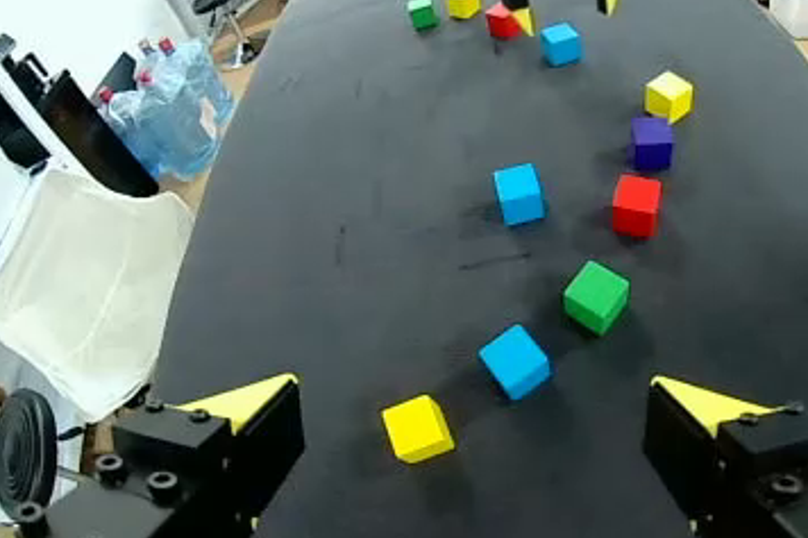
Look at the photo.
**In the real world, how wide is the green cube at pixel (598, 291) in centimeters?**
Width-wise, the green cube at pixel (598, 291) comes in at 3.5 centimeters.

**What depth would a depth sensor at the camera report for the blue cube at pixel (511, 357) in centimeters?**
The blue cube at pixel (511, 357) has a depth from the camera of 26.9 centimeters.

